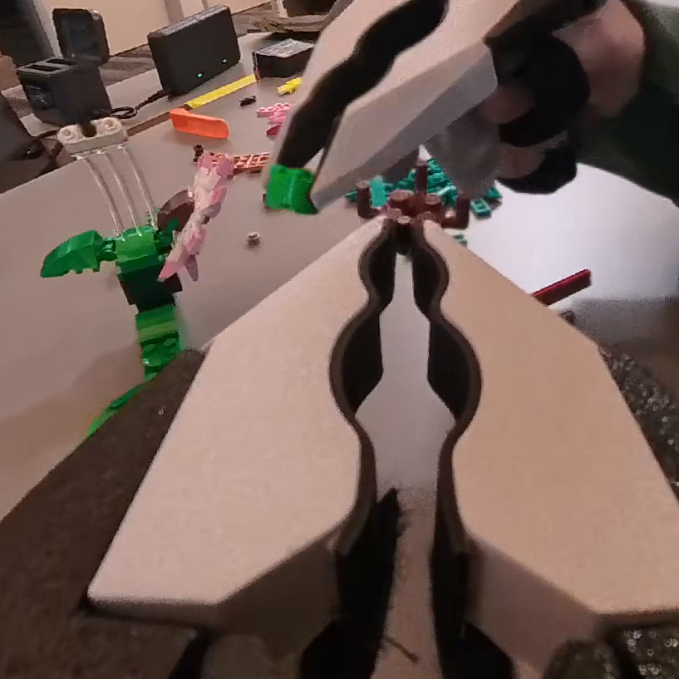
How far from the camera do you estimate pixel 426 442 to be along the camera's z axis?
0.755 feet

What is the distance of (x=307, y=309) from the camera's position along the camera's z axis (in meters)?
0.106

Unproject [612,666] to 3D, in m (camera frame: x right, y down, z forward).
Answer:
(0.025, 0.029, 0.059)

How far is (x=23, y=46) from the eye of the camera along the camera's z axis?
13.095 feet

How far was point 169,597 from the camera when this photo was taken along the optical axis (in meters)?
0.068

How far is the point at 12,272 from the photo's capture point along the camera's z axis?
1.296 feet

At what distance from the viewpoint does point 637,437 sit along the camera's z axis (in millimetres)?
80

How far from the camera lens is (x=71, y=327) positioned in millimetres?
336

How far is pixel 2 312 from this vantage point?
359mm

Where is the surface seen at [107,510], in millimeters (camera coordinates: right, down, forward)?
(-24, 18, 77)

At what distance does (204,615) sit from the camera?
0.219 ft

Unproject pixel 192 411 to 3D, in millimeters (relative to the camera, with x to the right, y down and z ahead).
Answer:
(-18, 9, 89)
